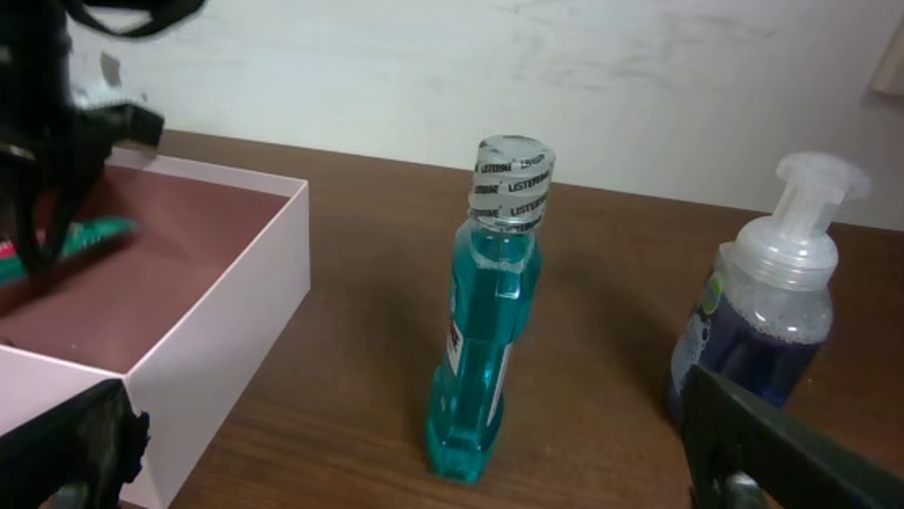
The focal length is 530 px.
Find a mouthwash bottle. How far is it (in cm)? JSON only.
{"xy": [496, 256], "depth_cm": 21.2}
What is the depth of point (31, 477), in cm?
7.1
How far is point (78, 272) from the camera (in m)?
0.409
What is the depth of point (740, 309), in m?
0.264
